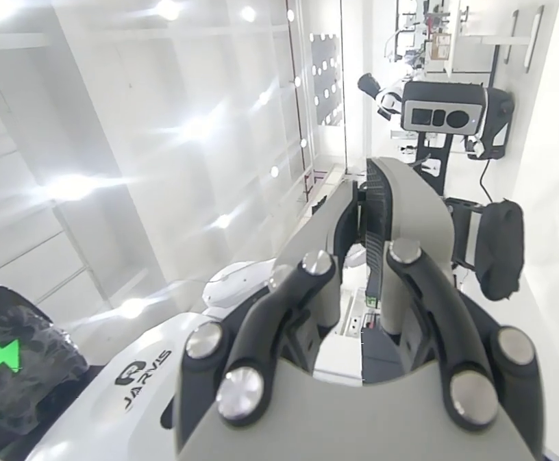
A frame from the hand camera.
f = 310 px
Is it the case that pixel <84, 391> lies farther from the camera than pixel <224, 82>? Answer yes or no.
No

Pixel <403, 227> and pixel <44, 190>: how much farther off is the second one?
4.05 meters

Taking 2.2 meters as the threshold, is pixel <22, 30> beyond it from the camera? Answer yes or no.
Yes

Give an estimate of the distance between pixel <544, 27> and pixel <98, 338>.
5.83 meters

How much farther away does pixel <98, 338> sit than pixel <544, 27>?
3.34 meters

